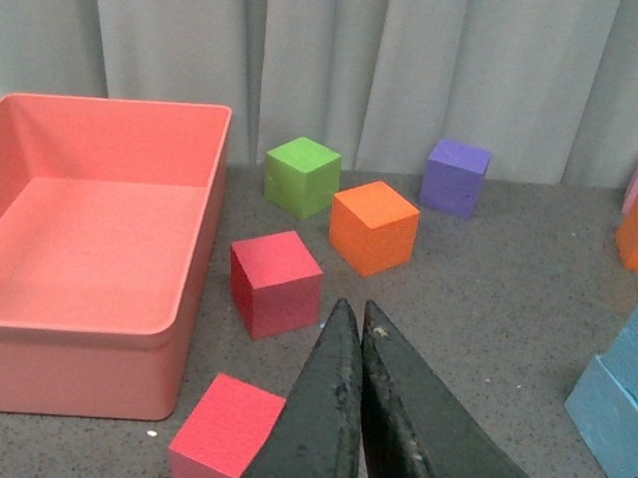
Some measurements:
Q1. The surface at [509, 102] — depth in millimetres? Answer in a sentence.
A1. The surface at [509, 102] sits about 647 millimetres away.

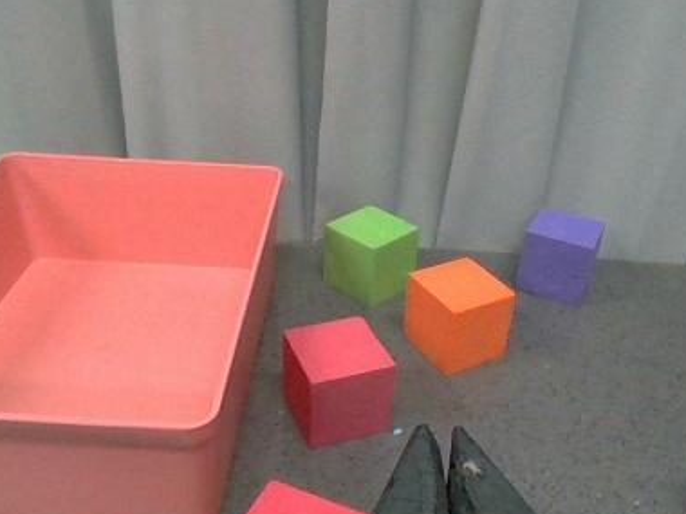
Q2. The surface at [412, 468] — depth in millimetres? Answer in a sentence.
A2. The surface at [412, 468] sits about 85 millimetres away.

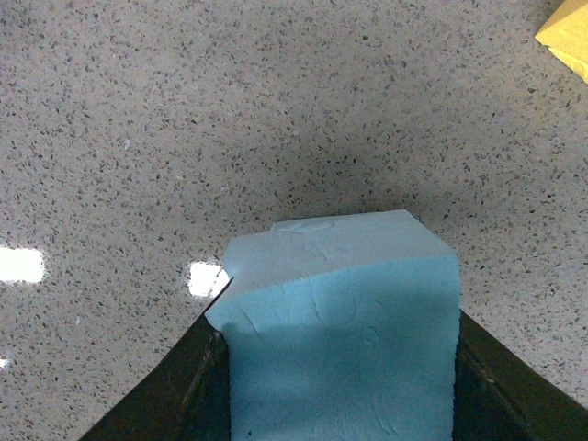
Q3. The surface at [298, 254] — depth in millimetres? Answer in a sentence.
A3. The surface at [298, 254] sits about 90 millimetres away.

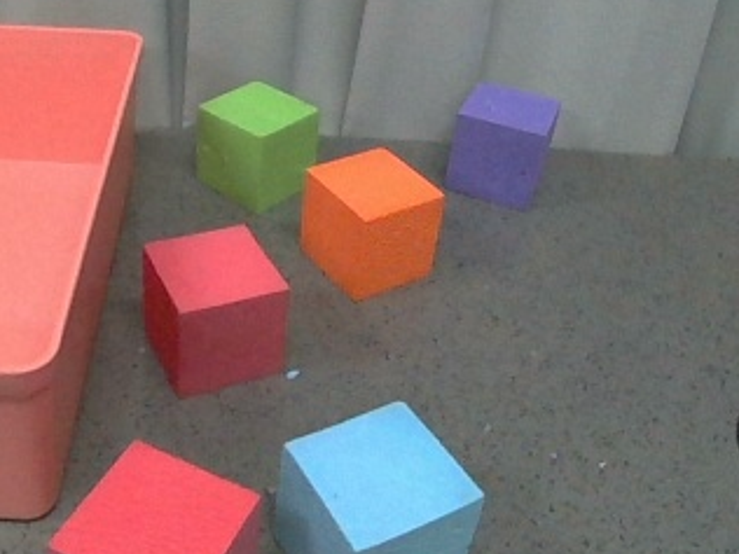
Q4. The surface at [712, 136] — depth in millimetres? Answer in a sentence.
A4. The surface at [712, 136] sits about 772 millimetres away.

